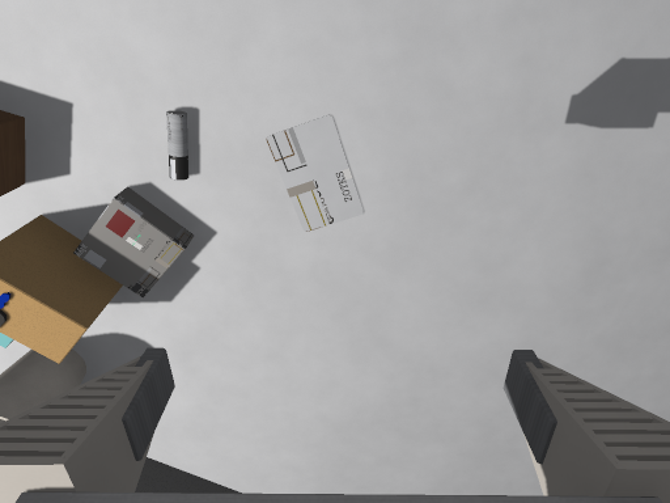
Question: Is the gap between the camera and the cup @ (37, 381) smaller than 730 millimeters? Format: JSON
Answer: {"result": true}

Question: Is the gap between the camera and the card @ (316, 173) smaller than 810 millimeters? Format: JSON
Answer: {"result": true}

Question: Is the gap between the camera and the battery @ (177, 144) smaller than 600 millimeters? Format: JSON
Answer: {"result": true}

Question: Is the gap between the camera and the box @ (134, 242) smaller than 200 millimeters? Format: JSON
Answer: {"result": false}

